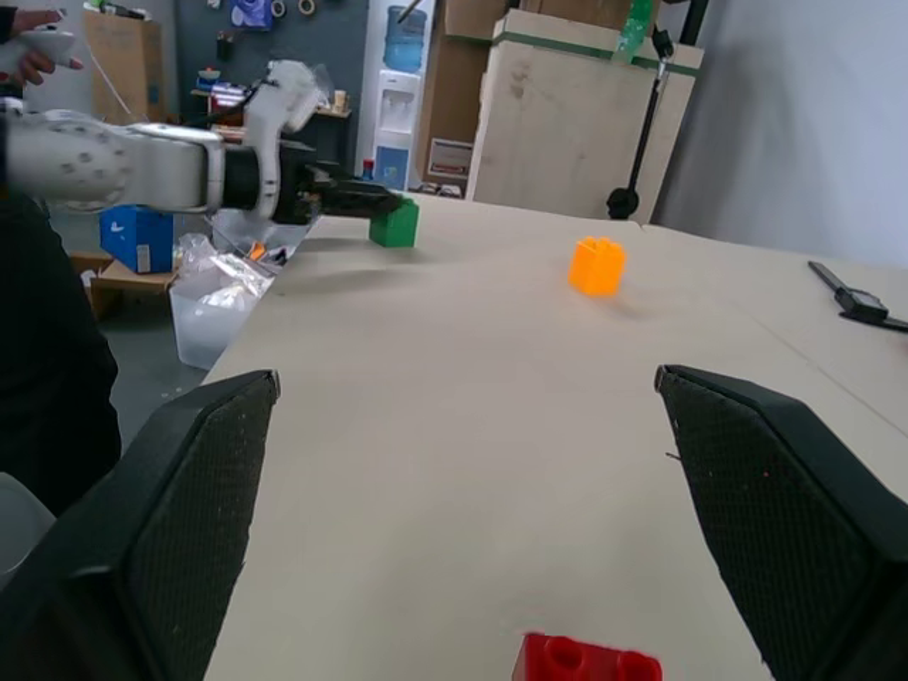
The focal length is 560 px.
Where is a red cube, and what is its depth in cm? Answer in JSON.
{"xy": [549, 659], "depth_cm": 12.7}
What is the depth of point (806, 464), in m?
0.066
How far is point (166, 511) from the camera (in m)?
0.061
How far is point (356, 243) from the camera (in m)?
0.503
